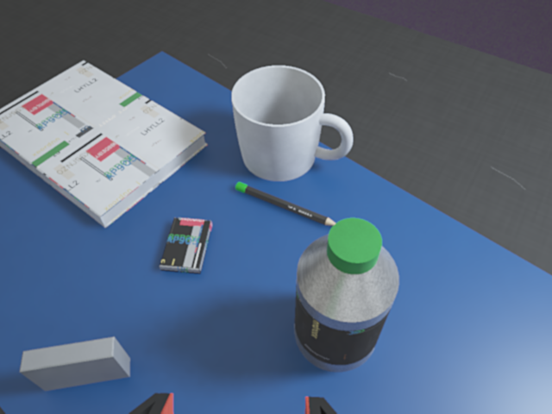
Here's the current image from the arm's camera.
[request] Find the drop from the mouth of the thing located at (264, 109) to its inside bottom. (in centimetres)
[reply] 7
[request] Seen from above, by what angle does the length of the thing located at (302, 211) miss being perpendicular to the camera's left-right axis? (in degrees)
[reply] 62
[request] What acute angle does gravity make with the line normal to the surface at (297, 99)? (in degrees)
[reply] 87
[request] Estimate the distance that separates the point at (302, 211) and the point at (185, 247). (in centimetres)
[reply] 11
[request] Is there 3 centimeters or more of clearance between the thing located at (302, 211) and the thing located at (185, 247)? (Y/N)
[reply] Y
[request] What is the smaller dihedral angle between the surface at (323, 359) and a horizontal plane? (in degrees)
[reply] 90
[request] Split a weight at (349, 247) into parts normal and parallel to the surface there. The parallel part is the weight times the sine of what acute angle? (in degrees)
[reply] 0
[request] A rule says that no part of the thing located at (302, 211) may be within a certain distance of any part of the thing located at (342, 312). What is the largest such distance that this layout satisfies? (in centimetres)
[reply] 6
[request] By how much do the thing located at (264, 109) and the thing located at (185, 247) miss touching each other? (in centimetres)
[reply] 7
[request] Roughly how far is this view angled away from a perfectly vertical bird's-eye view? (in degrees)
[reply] 37
